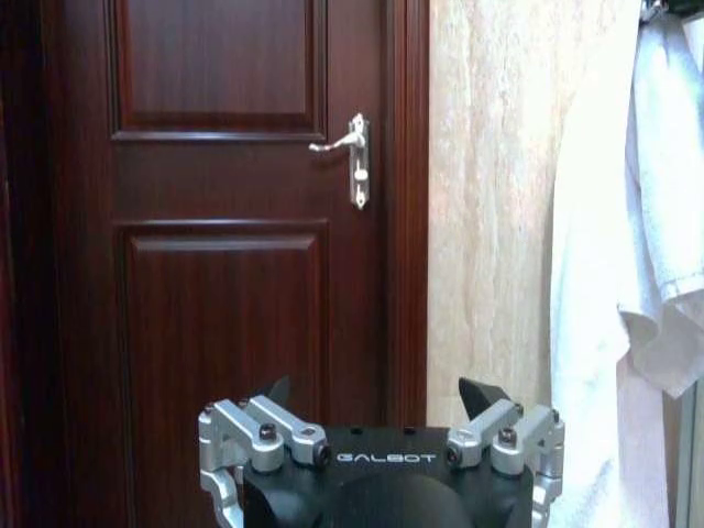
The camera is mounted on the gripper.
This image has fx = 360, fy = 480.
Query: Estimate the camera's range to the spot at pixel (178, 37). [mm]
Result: I'd estimate 731 millimeters.
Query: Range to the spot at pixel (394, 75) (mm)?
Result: Approximately 668 millimeters.
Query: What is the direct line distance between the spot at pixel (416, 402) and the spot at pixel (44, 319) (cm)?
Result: Estimated: 74.2 centimeters.
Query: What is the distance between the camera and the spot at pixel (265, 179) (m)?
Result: It's about 0.759 meters away.
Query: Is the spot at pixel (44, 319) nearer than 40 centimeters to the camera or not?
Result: no
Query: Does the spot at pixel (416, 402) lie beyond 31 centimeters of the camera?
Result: yes
